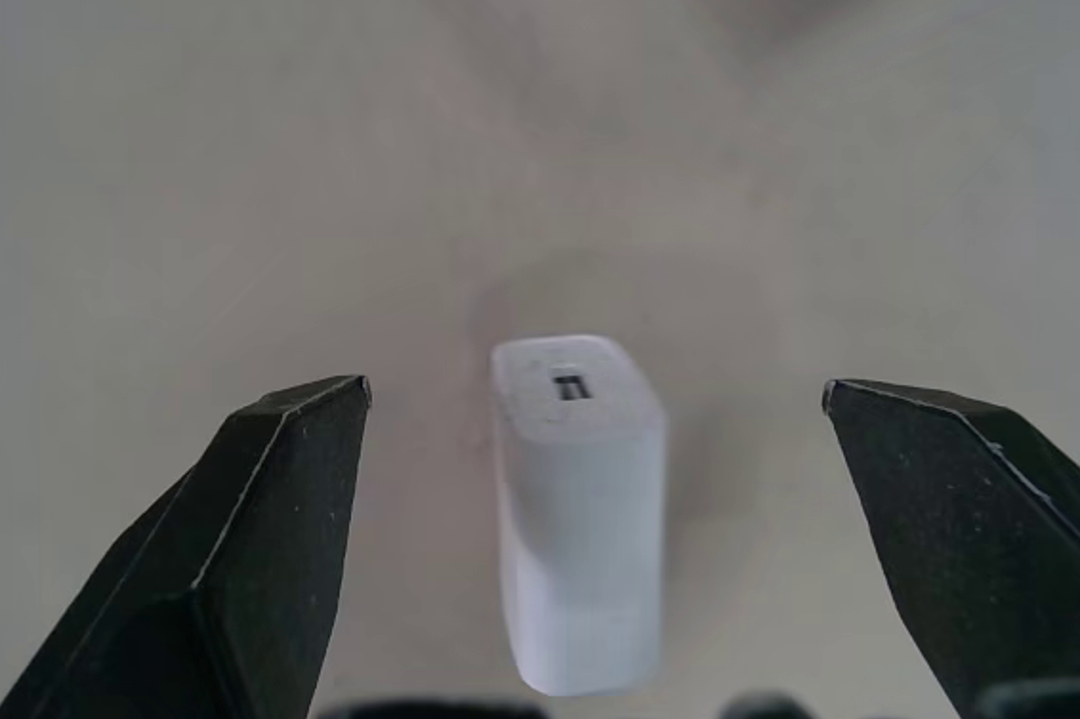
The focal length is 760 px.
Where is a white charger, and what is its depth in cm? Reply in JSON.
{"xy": [582, 533], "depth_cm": 10.6}
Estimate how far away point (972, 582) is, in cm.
7.4
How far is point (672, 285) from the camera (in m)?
0.135
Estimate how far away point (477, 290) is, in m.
0.129
